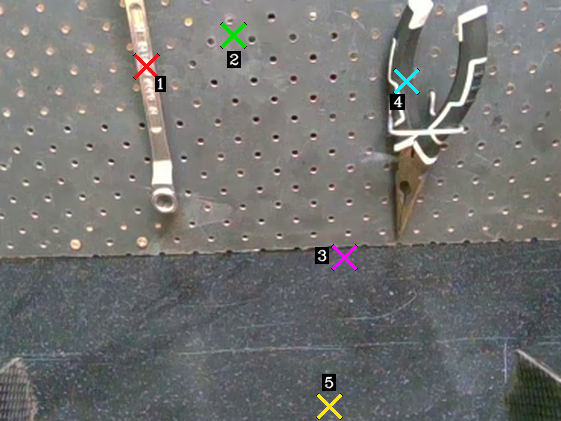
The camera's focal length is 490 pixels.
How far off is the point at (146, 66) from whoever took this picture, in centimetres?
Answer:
30cm
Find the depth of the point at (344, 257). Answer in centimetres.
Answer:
37cm
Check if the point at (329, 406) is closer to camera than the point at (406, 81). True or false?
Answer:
true
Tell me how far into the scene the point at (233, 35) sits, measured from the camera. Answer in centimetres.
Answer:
30cm
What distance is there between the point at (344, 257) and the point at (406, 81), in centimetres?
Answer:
13cm
